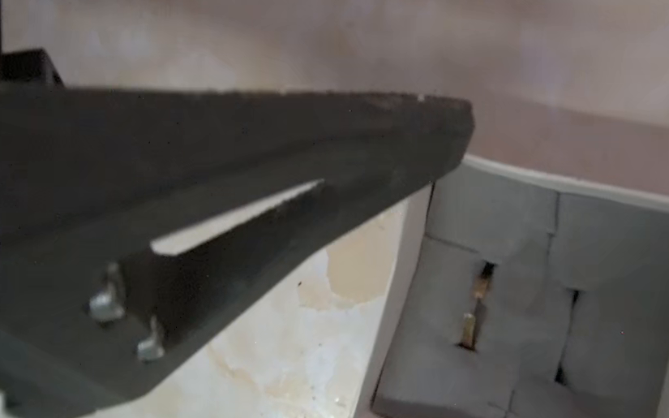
[request] Tell me if the spot at (138, 143) is nearer to the camera than 4 cm. Write 1 for yes and 0 for no.
[reply] 0
[request] Can you tell me which is farther away, the spot at (601, 384) or the spot at (619, 27)?
[reply] spot at (619, 27)
[request] Note to self: check how much farther the spot at (173, 36) is from the camera than the spot at (529, 21). [cm] Digits only.
[reply] 7.0
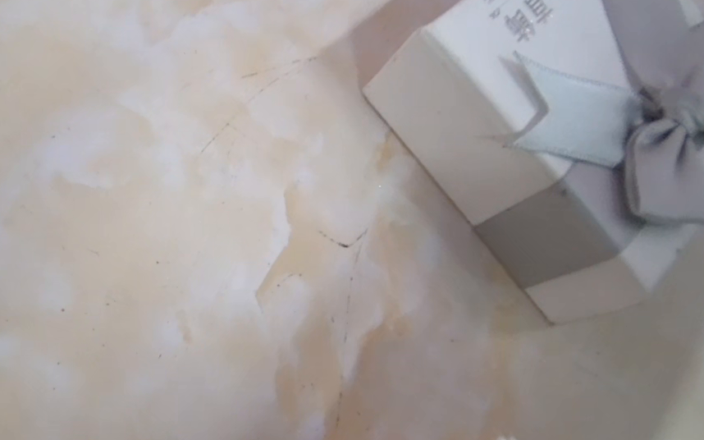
[request] Tell me if the spot at (378, 214) is nearer to the camera than 8.7 cm. Write 1 for yes and 0 for no.
[reply] 0
[request] Can you tell me which is farther away, the spot at (292, 249) or the spot at (698, 414)?
[reply] spot at (698, 414)
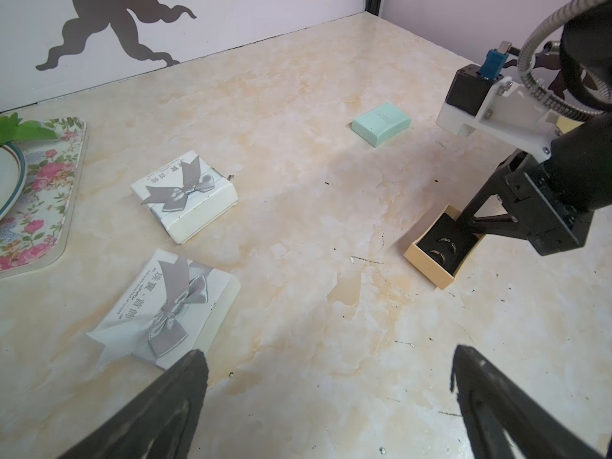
[request] Tell me if the spot at (199, 280) is nearer to the camera than 30 cm. Write 1 for yes and 0 for no.
[reply] 1
[request] Can you tell me which is farther away, the spot at (414, 393) or the spot at (440, 194)?
[reply] spot at (440, 194)
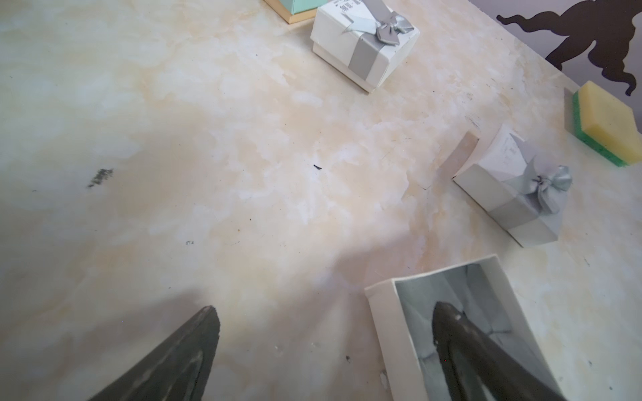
[request] Tell me if the spot at (275, 145) is nearer to the camera than 6 cm. Write 1 for yes and 0 for no.
[reply] 0
[request] Can you tell me which is farther away, the spot at (439, 226) or the spot at (123, 137)?
[reply] spot at (439, 226)
